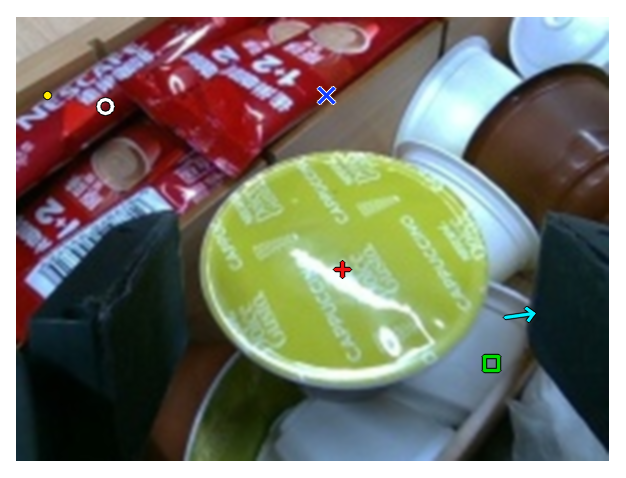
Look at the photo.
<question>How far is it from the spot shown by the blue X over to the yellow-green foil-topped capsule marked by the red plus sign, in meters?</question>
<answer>about 0.055m</answer>
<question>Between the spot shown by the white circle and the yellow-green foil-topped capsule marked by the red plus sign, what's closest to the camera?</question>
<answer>the yellow-green foil-topped capsule marked by the red plus sign</answer>
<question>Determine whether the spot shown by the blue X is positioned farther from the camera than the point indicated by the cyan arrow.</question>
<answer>yes</answer>
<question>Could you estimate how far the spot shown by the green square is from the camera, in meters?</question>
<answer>about 0.134m</answer>
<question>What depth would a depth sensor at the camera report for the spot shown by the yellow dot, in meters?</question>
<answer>about 0.161m</answer>
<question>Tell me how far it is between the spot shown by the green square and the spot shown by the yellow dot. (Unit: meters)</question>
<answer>about 0.133m</answer>
